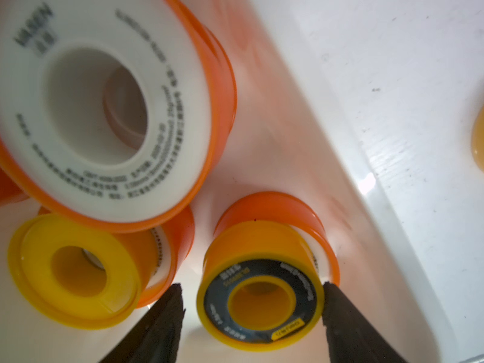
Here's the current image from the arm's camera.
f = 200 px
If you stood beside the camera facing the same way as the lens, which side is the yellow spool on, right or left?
Left
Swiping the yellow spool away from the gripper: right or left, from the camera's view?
Left
